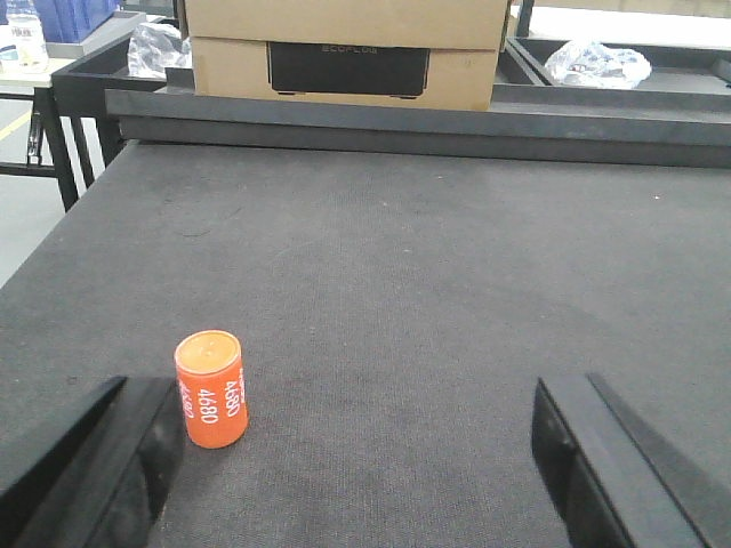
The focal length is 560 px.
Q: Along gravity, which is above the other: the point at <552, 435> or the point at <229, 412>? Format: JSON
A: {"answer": "point at <552, 435>"}
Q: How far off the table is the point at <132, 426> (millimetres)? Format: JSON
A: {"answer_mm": 274}
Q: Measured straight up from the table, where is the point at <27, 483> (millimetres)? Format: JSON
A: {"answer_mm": 281}
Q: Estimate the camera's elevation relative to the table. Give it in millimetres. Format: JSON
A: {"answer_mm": 350}
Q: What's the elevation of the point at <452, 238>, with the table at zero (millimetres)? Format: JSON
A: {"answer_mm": 0}
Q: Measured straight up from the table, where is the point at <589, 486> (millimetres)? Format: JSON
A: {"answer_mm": 280}
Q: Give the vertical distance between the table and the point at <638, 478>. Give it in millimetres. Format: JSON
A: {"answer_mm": 282}
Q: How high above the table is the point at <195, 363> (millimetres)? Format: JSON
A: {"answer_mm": 78}
